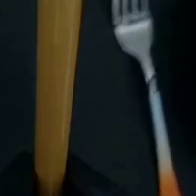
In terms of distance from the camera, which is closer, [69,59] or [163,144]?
[69,59]

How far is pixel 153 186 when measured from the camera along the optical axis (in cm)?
22.0

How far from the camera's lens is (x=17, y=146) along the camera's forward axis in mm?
175

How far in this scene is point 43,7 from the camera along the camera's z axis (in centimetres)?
7.0

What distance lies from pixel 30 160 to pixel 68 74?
3.2 cm

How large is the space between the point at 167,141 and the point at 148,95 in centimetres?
3.3

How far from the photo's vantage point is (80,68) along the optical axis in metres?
0.187

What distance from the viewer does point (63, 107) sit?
79mm

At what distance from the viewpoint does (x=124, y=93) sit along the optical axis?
0.202 meters

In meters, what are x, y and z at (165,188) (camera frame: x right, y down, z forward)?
(0.042, 0.060, 0.222)

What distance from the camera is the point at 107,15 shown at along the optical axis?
18.9cm

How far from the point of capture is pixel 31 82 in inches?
6.85

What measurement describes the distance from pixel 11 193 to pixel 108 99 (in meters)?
0.132

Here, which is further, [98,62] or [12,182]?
[98,62]

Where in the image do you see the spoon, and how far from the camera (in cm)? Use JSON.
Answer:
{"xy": [56, 81], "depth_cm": 7.6}

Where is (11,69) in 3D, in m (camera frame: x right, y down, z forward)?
(-0.047, -0.016, 0.168)

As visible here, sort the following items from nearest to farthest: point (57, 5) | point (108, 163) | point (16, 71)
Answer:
point (57, 5) < point (16, 71) < point (108, 163)

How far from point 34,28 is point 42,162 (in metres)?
0.104
